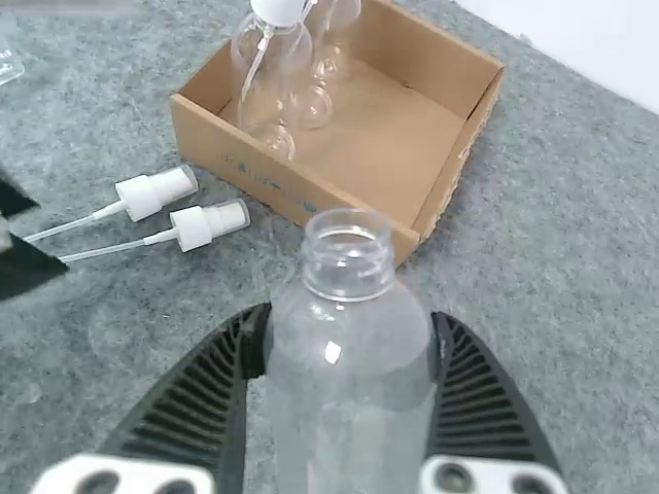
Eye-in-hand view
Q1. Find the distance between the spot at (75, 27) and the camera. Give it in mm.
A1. About 343mm

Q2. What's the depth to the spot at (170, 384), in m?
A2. About 0.097m

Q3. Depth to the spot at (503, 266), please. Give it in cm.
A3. About 30.9cm

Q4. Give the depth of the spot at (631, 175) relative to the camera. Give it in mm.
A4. About 378mm

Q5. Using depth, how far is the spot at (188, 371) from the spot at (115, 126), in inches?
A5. About 10.2in

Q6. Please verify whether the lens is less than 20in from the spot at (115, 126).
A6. Yes

